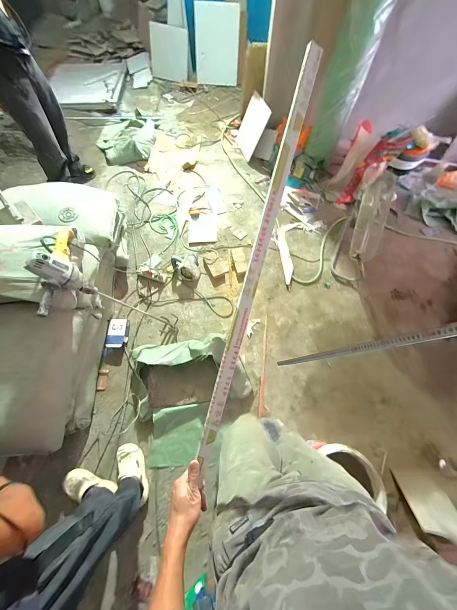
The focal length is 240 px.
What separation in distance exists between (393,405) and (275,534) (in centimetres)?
136.7

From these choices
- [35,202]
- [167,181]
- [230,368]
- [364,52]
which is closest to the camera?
[230,368]

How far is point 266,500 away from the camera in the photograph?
18.23 inches

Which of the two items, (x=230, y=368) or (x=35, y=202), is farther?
(x=35, y=202)

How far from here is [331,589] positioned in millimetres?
246

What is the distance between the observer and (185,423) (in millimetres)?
1395

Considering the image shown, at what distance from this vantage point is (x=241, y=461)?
2.005ft

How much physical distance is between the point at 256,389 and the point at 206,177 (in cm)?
180.6

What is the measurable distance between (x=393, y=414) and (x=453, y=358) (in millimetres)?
518

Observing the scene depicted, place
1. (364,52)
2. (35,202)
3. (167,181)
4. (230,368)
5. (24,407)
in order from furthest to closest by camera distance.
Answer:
(167,181) > (364,52) > (35,202) > (24,407) > (230,368)

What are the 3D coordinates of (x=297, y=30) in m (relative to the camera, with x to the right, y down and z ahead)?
(0.480, -1.894, 1.626)

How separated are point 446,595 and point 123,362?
153.8 centimetres

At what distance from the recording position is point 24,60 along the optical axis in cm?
134.3

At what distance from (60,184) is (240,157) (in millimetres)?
1479

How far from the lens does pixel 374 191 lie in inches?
67.69

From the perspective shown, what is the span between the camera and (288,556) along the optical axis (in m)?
0.313

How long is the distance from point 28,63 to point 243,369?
216.3 cm

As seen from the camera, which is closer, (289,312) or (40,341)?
(40,341)

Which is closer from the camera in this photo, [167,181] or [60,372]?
[60,372]

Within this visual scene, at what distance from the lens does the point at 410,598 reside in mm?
215

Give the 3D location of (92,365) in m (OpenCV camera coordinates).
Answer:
(-0.785, 0.348, 1.362)

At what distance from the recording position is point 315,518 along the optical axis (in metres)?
0.375

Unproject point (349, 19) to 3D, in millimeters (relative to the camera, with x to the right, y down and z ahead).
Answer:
(726, -1719, 1417)
